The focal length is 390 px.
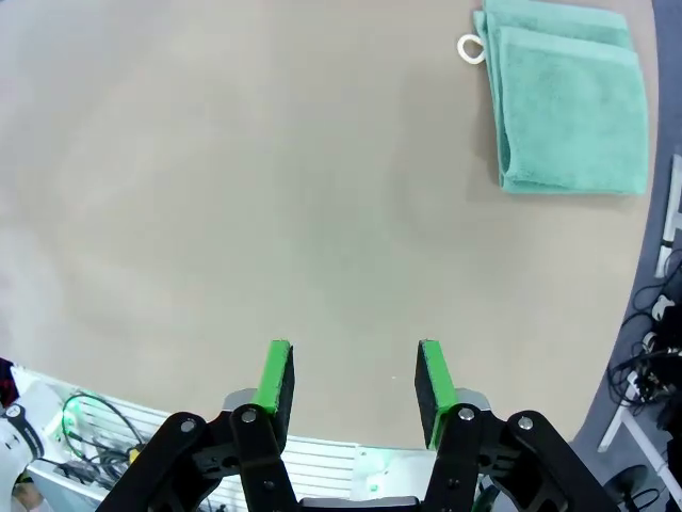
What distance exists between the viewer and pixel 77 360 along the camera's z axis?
454 millimetres

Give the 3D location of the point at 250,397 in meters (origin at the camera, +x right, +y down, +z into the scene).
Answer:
(-0.029, 0.042, 0.115)

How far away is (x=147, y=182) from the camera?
372 mm

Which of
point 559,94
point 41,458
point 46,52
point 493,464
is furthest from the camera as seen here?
point 41,458

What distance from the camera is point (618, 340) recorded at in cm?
130.3

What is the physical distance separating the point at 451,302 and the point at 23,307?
0.597 meters

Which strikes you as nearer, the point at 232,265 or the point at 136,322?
the point at 232,265

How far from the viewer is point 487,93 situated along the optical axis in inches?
12.64

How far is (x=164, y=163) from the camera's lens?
365 mm

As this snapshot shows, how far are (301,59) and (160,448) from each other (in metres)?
0.339

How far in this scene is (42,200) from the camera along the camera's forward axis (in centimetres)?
38.8

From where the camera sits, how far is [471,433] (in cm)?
9.4

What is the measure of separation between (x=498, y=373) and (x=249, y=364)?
28.3 centimetres

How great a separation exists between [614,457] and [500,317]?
6.347ft

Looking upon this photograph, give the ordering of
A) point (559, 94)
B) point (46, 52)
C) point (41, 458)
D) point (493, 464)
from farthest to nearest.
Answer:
point (41, 458) → point (46, 52) → point (559, 94) → point (493, 464)

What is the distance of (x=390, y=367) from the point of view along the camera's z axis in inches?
16.15

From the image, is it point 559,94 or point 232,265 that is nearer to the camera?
point 559,94

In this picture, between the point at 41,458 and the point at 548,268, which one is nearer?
the point at 548,268

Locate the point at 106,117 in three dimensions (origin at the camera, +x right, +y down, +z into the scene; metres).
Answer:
(-0.264, -0.164, 0.353)

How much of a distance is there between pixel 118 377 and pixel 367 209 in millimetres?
398

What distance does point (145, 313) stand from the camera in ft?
1.372

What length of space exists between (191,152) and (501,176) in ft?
0.992

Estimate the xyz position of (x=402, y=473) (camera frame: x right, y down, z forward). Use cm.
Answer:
(10.0, 34.9, 58.1)
